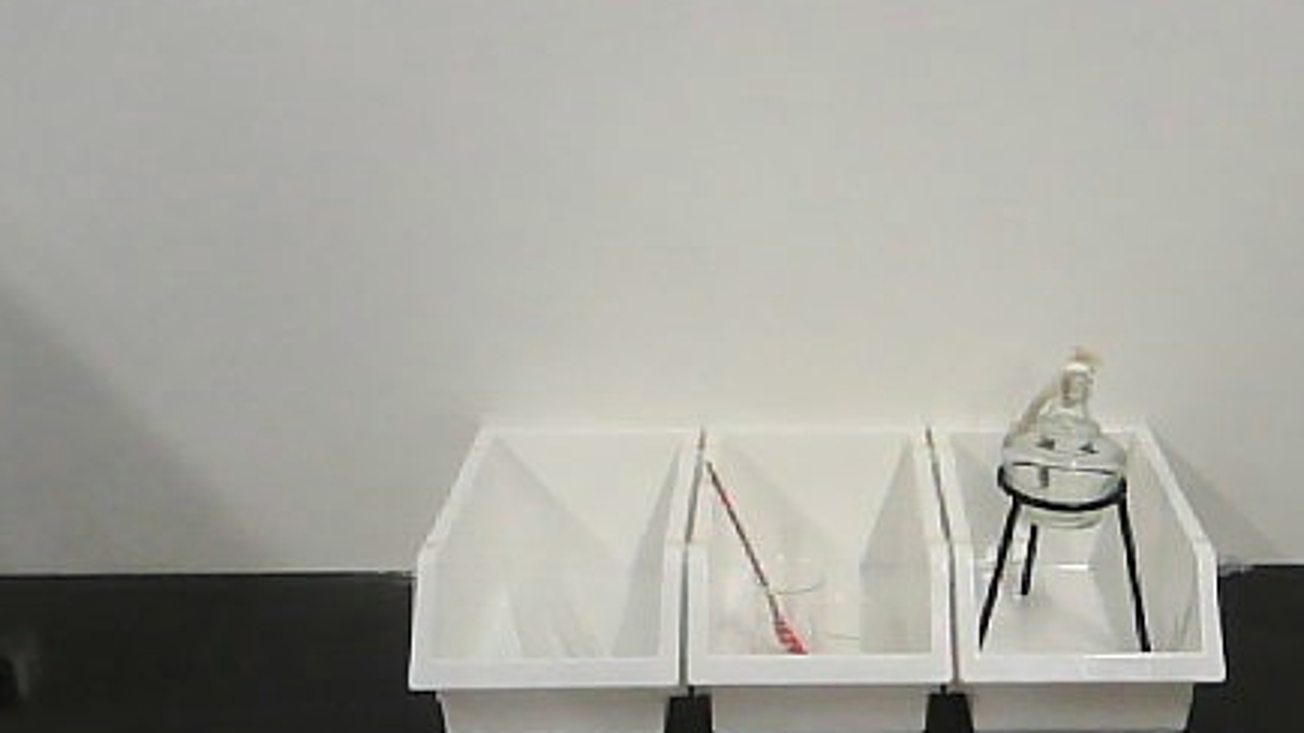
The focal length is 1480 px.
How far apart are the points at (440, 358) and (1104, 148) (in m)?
0.466
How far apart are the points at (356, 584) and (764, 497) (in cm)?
30.6
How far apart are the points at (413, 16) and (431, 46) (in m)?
0.020
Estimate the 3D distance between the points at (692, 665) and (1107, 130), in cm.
43.5
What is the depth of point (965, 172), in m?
0.966
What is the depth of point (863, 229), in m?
0.981
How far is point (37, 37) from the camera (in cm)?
92.2
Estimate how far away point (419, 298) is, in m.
0.991
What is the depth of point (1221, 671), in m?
0.855
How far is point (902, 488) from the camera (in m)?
1.041
